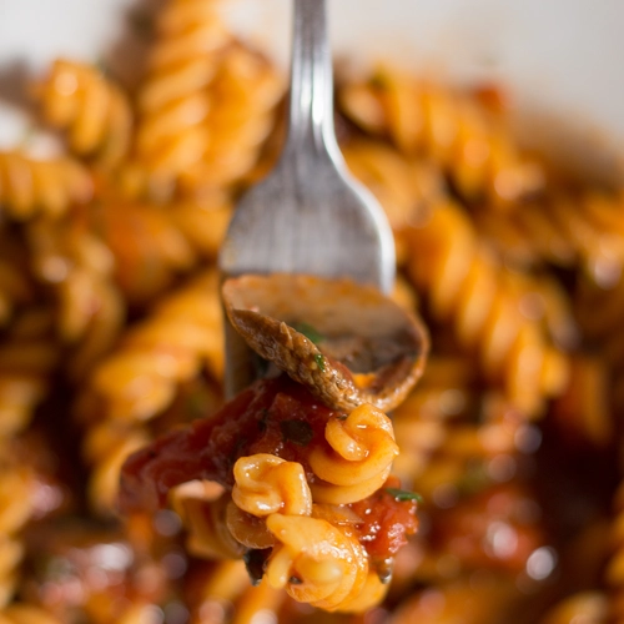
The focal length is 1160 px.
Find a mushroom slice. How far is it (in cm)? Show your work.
Pixel: (331, 336)
Endpoints: (224, 291), (421, 373)
Apparent size = sqrt((421 - 224)**2 + (373 - 291)**2) = 213 px
Real size ~ 2.8 cm
Depth = focal length * real size / apparent size = 1160 * 2.8 / 213 = 15.2 cm
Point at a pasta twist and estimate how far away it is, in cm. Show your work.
Pixel: (486, 310)
Endpoints: (426, 222), (546, 397)
Apparent size = sqrt((546 - 426)**2 + (397 - 222)**2) = 212 px
Real size ~ 4.0 cm
Depth = focal length * real size / apparent size = 1160 * 4.0 / 212 = 21.9 cm
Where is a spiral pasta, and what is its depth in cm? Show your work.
Pixel: (147, 381)
Endpoints: (90, 496), (215, 273)
Apparent size = sqrt((215 - 90)**2 + (496 - 273)**2) = 256 px
Real size ~ 4.4 cm
Depth = focal length * real size / apparent size = 1160 * 4.4 / 256 = 19.9 cm
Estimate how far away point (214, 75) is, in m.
0.219
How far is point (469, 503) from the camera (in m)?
0.231
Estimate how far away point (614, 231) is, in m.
0.223
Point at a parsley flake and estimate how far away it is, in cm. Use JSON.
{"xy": [404, 494], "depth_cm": 14.0}
